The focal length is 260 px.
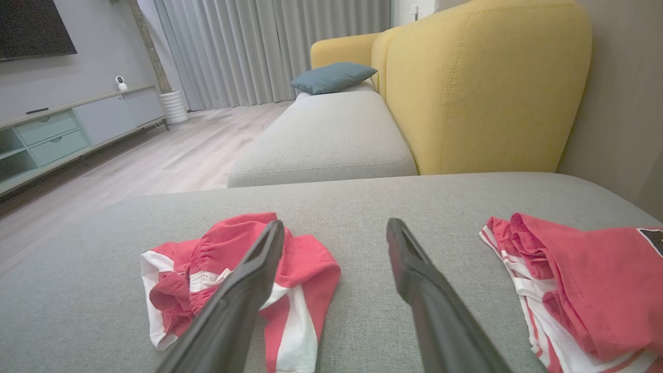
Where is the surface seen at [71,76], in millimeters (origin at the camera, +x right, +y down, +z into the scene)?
(-2345, -1175, 2159)

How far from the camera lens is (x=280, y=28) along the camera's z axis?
3242 mm

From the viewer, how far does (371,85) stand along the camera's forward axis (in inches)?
73.45

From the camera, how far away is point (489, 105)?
0.526m

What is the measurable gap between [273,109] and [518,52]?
3.178m

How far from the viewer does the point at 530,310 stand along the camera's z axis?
24.1 centimetres

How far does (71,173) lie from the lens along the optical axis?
2.015 meters

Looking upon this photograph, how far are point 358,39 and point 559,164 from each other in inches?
98.47

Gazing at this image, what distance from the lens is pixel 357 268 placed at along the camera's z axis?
30.8 cm

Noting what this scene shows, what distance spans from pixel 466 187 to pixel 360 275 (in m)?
0.277

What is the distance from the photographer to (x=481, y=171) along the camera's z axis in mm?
601

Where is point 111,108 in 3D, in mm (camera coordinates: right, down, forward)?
(-1972, -884, 2202)

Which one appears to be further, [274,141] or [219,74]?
[219,74]

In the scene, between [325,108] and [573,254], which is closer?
[573,254]

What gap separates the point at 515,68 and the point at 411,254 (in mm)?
594

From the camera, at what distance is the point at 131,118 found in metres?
2.430

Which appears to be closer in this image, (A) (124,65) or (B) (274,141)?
(B) (274,141)
